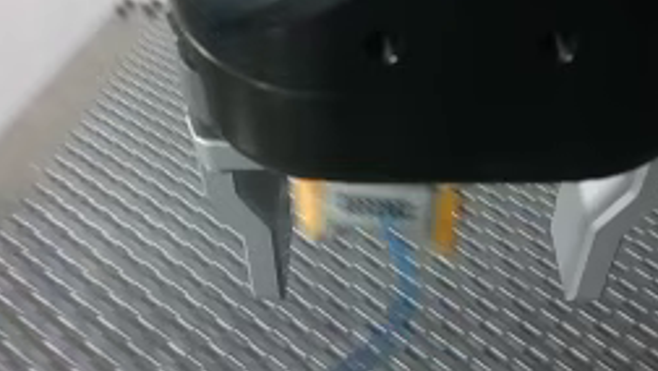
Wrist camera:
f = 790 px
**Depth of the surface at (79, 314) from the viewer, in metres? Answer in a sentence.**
The surface at (79, 314) appears at a camera distance of 0.416 m.

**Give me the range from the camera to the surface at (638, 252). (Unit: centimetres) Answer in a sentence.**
Along the camera's viewing axis, the surface at (638, 252) is 46.3 cm out.

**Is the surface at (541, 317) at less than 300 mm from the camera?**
no

